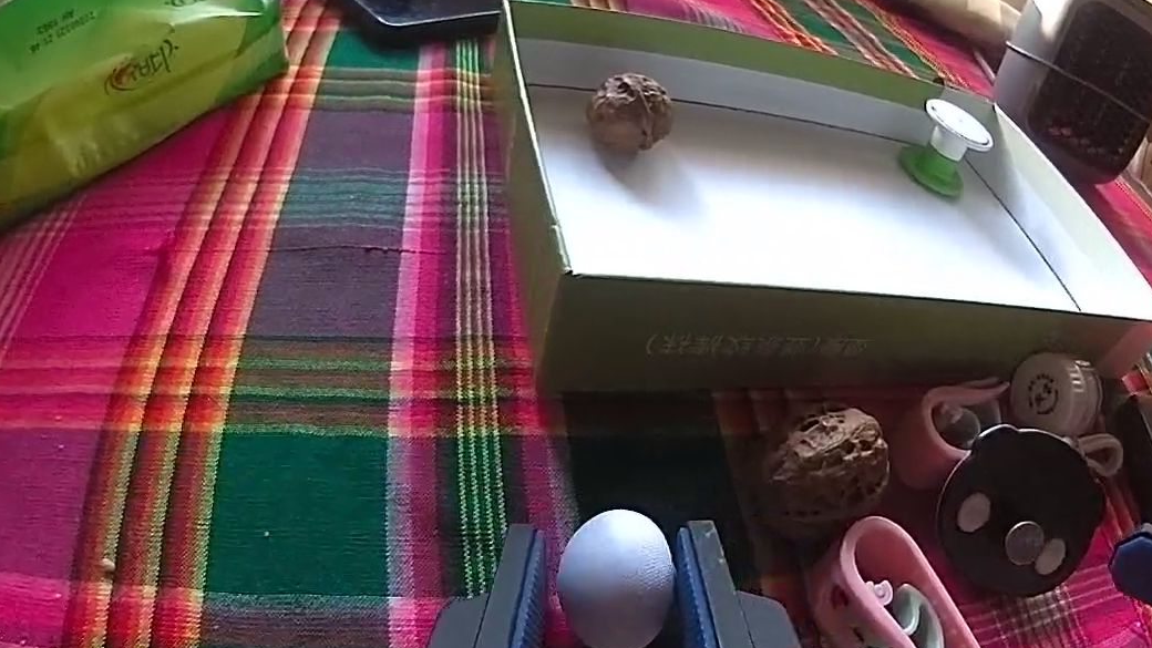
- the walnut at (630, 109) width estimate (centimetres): 2.7
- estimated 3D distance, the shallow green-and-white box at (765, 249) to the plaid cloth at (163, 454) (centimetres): 17.5
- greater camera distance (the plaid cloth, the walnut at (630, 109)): walnut
